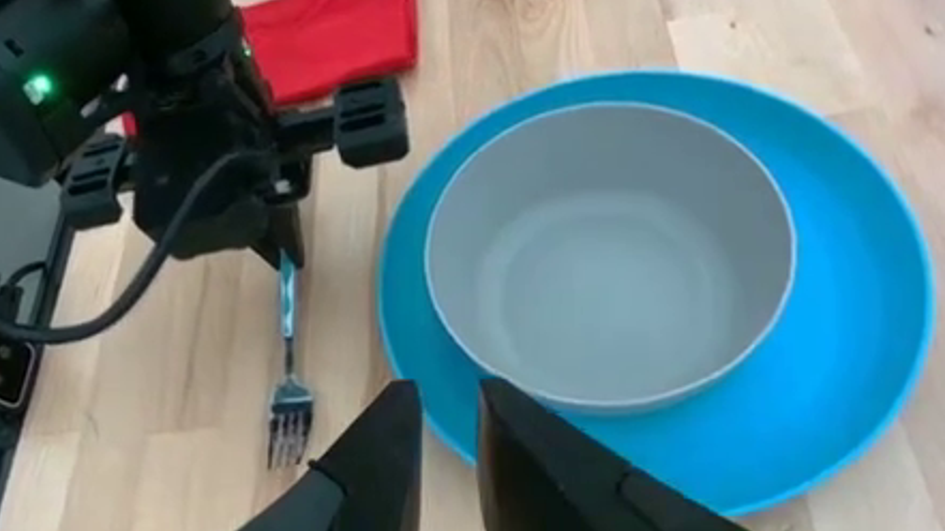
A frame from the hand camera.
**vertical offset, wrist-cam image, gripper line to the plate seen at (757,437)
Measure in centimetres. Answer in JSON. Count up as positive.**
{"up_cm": -11.0}

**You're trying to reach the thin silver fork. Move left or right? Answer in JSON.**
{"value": "left"}

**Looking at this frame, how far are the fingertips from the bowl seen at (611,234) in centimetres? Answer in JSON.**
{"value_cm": 28.9}

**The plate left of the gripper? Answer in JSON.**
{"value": false}

